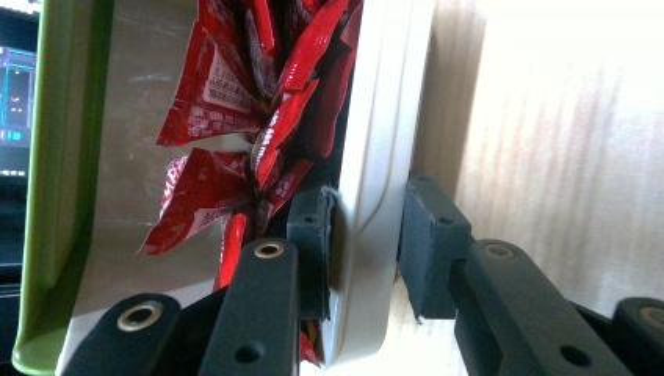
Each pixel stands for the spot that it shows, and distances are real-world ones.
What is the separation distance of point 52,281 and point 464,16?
6.74 inches

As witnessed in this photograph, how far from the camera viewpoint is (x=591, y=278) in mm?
93

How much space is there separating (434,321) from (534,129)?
0.082 metres

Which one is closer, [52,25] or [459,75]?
[52,25]

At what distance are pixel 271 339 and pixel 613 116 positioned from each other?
0.103 metres

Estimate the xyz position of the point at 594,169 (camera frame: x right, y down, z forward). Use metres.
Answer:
(0.073, -0.005, 0.094)

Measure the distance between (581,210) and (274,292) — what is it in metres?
0.089

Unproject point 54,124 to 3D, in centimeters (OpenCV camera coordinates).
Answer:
(-8.1, -1.9, 9.9)

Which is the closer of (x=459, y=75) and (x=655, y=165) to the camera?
(x=655, y=165)

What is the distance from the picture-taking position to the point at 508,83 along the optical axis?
11.6cm

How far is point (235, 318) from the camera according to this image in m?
0.055

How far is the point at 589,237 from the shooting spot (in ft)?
0.309

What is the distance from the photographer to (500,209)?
0.382 feet

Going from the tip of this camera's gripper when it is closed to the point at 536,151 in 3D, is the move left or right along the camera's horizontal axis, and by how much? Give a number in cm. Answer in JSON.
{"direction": "right", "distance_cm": 5.5}

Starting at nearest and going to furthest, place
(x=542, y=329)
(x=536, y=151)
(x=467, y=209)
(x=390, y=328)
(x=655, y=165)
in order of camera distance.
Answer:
(x=542, y=329)
(x=655, y=165)
(x=536, y=151)
(x=467, y=209)
(x=390, y=328)

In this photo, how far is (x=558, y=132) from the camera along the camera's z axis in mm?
102

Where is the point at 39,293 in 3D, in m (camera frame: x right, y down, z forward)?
(-0.089, 0.032, 0.103)

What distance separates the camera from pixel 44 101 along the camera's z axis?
0.315 feet

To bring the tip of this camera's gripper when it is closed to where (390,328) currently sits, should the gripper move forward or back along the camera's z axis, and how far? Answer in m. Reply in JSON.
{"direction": "forward", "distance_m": 0.045}

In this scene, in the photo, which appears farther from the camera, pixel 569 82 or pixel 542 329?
pixel 569 82

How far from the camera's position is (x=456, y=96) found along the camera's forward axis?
0.134 meters

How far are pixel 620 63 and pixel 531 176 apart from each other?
0.037 metres

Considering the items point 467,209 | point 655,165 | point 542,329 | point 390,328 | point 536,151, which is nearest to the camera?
point 542,329

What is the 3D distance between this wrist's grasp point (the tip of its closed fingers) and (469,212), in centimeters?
4.4

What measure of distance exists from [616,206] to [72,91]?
0.534 ft

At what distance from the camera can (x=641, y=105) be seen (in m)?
0.086

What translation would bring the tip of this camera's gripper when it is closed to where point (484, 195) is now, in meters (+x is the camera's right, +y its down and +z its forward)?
(0.045, -0.005, 0.008)
